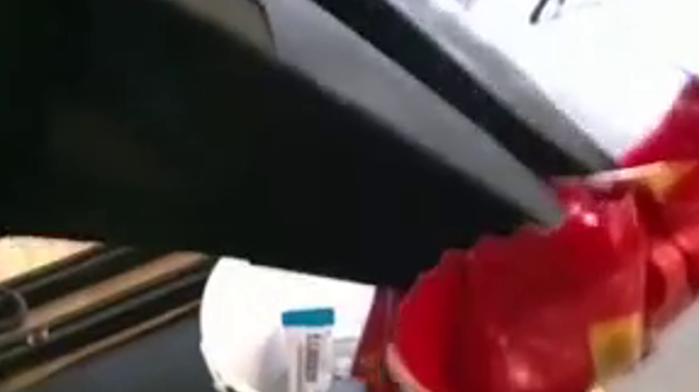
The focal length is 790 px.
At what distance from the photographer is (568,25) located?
246.9 centimetres

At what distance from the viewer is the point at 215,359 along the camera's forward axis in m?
0.41

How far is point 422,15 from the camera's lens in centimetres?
9.6

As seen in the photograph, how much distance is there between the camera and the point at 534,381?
79mm

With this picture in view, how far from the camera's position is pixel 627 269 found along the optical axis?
0.08 meters

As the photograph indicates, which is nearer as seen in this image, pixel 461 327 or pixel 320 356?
pixel 461 327

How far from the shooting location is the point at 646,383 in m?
1.49

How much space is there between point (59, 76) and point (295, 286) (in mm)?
399

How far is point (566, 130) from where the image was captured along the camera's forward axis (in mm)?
91

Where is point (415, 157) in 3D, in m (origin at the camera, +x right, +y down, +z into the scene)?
(0.007, -0.004, 0.083)

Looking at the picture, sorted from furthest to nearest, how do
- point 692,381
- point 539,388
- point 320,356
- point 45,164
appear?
1. point 692,381
2. point 320,356
3. point 45,164
4. point 539,388

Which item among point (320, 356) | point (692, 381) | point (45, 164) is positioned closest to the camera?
point (45, 164)

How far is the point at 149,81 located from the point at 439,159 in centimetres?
3.4

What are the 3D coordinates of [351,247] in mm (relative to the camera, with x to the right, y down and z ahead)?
(0, 6, 92)

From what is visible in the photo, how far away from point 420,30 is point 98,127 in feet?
0.13

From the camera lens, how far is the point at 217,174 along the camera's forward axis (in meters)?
0.09

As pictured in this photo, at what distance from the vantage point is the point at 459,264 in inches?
3.36

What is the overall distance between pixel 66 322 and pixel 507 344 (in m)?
0.53

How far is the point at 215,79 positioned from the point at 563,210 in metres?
0.04

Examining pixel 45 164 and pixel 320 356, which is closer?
pixel 45 164

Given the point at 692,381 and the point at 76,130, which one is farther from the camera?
the point at 692,381

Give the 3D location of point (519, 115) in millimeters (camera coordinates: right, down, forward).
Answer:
(19, -9, 89)
